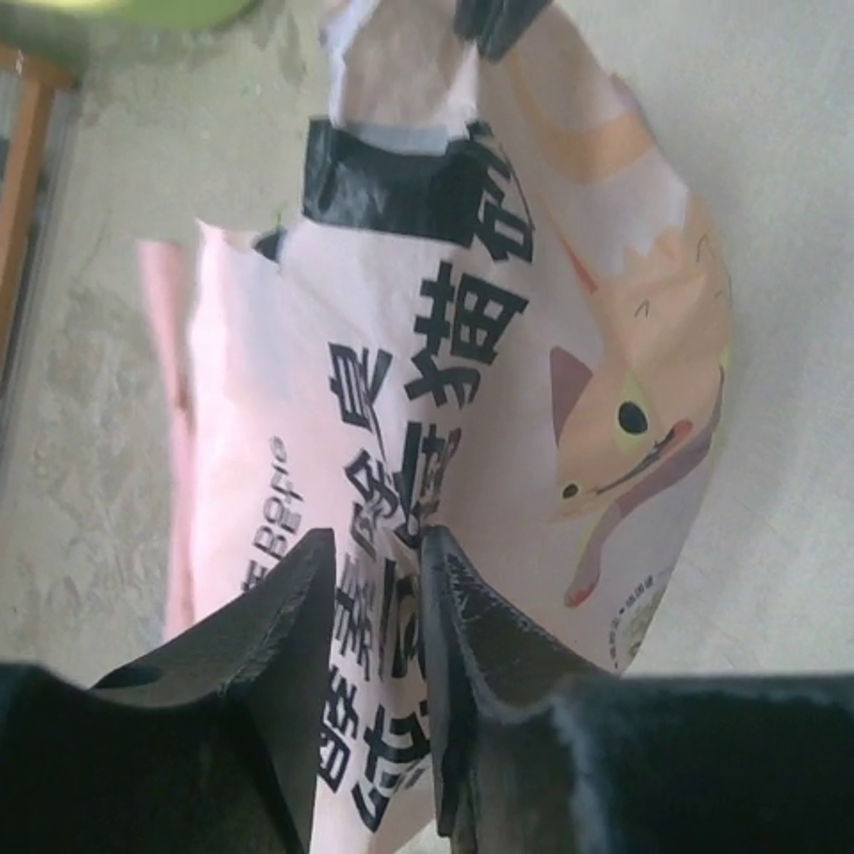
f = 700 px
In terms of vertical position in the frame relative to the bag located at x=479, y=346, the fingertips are further down.
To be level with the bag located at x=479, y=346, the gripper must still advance 26mm.
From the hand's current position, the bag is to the right.
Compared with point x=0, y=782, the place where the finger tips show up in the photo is higher.
